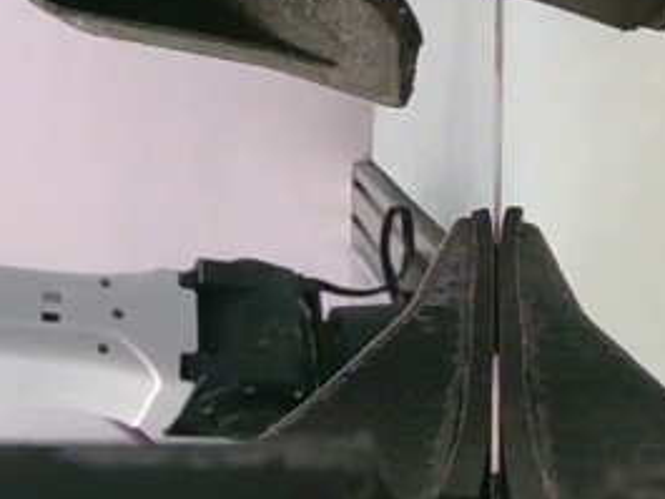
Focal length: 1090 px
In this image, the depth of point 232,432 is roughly 0.548 m.
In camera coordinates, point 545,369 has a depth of 0.091 m.
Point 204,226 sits 0.881 m from the camera.
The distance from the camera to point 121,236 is 0.870 m.
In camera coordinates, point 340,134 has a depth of 0.878 m.
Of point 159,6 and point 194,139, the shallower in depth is point 159,6.
